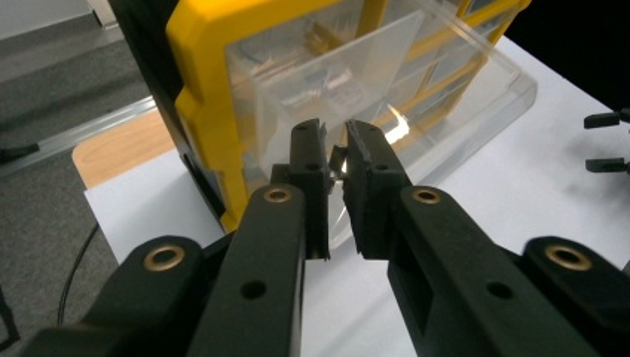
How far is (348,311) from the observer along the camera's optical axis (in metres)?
0.374

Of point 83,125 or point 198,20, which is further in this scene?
point 83,125

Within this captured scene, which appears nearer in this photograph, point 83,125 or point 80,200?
point 80,200

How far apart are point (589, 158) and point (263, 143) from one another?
1.961 ft

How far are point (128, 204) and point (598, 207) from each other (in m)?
0.669

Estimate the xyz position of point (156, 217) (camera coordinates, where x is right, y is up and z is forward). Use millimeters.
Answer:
(-199, -49, 405)

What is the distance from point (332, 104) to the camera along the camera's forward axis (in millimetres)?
195

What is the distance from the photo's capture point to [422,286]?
0.247 ft

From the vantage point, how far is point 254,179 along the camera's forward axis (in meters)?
0.268

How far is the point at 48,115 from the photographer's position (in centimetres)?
122.6

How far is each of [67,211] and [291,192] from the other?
1.282 m

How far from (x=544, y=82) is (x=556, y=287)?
2.322 ft

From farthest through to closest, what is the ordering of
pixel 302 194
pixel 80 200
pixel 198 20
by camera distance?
pixel 80 200
pixel 198 20
pixel 302 194

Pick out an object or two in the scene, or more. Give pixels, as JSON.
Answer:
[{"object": "drawer", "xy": [445, 82]}]

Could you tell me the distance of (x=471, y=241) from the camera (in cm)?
6.5

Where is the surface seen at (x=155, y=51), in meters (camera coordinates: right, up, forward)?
(-0.081, 0.064, 0.162)

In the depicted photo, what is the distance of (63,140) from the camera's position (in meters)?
1.178

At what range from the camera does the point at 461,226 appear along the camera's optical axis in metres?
0.070
